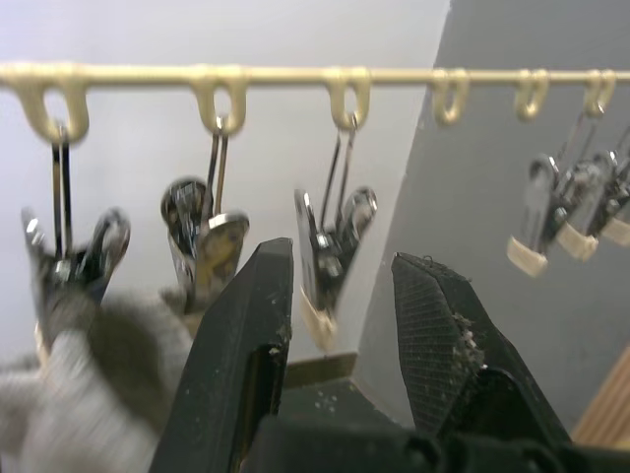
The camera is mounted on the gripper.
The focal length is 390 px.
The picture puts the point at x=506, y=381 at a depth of 6.3 cm.
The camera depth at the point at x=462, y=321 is 7.1 cm.
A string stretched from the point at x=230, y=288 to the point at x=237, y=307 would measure 0.8 cm.
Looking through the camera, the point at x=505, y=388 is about 6.3 cm away.
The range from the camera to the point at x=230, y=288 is 7.9 cm.
